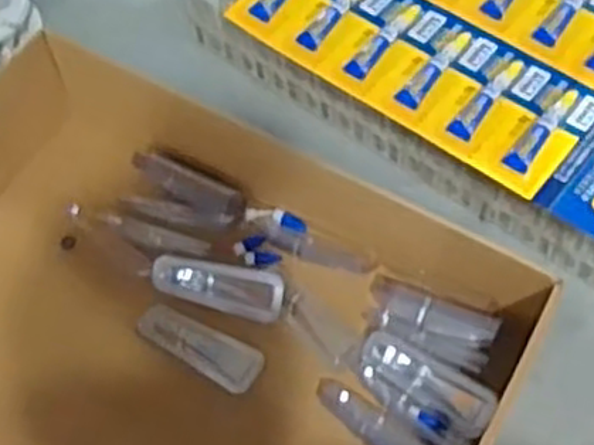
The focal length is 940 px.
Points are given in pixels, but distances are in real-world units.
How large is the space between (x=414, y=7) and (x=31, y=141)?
344mm

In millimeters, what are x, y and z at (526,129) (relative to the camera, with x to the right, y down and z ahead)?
(171, -69, 694)

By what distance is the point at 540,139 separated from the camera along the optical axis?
0.69 meters

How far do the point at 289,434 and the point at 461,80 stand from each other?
30.1 cm

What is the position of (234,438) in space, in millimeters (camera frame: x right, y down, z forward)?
(-48, 166, 715)

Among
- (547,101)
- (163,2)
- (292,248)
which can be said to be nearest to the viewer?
(547,101)

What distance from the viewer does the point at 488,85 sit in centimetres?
71.5

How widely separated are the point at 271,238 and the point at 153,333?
12.4cm

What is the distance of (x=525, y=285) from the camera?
702 millimetres

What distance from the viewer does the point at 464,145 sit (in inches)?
27.30

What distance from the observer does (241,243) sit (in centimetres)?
78.2

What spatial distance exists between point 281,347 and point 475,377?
0.503 feet

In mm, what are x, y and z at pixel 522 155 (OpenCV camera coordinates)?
(165, -49, 680)

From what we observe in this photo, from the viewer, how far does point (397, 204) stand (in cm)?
76.0

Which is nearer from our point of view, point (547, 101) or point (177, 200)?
point (547, 101)

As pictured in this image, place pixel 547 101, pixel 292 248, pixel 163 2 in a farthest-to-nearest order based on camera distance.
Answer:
pixel 163 2, pixel 292 248, pixel 547 101

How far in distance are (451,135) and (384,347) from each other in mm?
169

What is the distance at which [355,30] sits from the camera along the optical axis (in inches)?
29.56

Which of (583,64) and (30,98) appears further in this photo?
(30,98)

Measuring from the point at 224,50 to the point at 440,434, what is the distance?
413mm

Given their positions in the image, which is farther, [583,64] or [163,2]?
[163,2]

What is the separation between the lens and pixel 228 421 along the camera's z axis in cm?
72.2

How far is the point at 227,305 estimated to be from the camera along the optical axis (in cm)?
75.3
